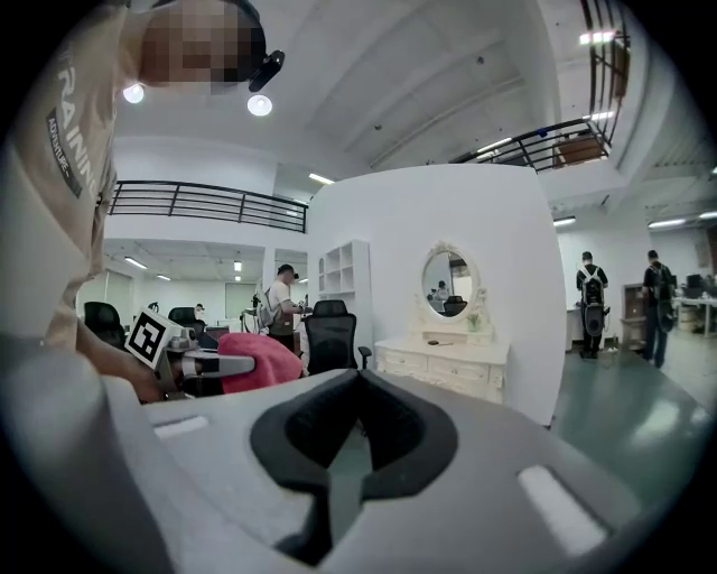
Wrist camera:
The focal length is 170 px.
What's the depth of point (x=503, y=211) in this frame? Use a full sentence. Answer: The estimated depth of point (x=503, y=211) from the camera is 3.5 feet.
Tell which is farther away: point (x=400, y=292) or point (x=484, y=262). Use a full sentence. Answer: Comparing point (x=400, y=292) with point (x=484, y=262), the object at greater depth is point (x=400, y=292).
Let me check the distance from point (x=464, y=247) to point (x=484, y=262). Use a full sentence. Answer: Taking depth into account, point (x=464, y=247) and point (x=484, y=262) are 0.7 feet apart.
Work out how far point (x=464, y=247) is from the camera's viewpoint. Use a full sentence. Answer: Point (x=464, y=247) lies at roughly 4.4 feet from the camera.
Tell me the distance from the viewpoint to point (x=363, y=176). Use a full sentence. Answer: The estimated depth of point (x=363, y=176) from the camera is 8.0 feet.
